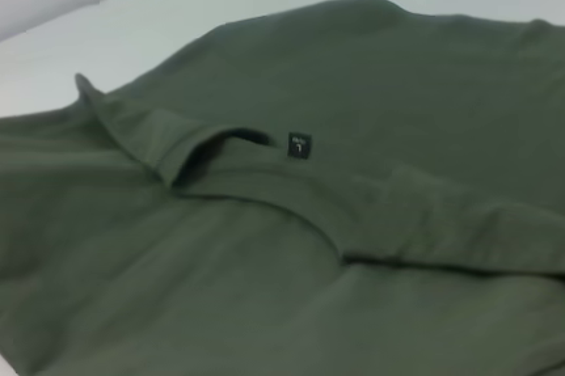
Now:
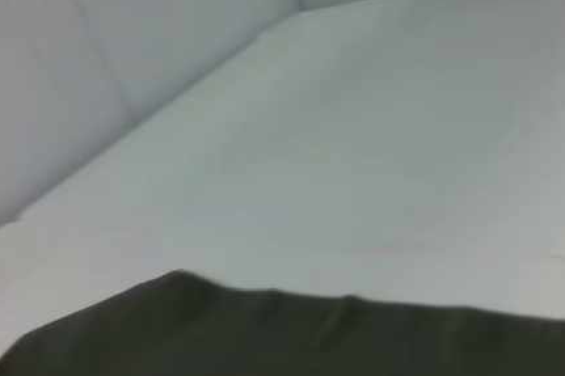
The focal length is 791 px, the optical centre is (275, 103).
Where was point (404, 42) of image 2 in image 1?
out of view
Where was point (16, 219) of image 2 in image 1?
[98, 3]
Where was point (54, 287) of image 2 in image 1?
[137, 51]
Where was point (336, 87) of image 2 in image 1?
out of view
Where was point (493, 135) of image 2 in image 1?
out of view
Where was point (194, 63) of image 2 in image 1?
out of view
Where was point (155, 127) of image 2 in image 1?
out of view
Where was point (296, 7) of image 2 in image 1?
out of view
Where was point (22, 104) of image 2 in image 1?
out of view
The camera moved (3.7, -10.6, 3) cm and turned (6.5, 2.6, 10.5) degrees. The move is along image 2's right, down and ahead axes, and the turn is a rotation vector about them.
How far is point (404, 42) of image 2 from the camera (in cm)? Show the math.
Same point in image 1: out of view, so can't triangulate
Depth ≈ 99.5 cm
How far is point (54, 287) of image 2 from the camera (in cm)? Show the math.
Same point in image 1: (137, 51)
Lens distortion: small
Corrected for the turn = (137, 51) rotated by (-6.5, -2.6, -10.5) degrees = (101, 170)
Shift in y = 170 - 287 = -117 px
Pixels from centre = 170 - 103 = 67 px
Depth = (focal length · move down - pixels from centre · move ahead) / shift = (791 · (-10.6) - 67 · 3) / (-117) = (-8384.6 - 201) / (-117) = -8585.6 / (-117) = 73.4 cm
